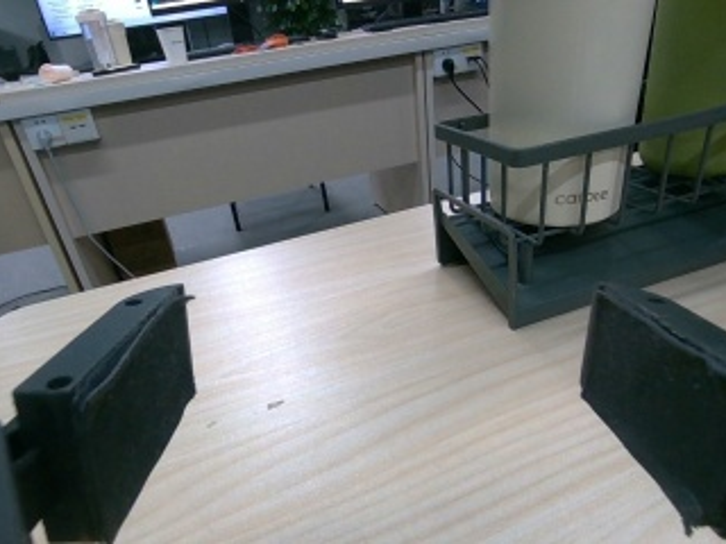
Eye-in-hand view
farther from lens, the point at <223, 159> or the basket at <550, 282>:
The point at <223, 159>
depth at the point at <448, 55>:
1.584 m
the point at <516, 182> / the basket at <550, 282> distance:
0.064 m
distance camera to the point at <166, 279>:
0.404 m
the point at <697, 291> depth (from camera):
0.303 m
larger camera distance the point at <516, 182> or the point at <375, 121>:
The point at <375, 121>
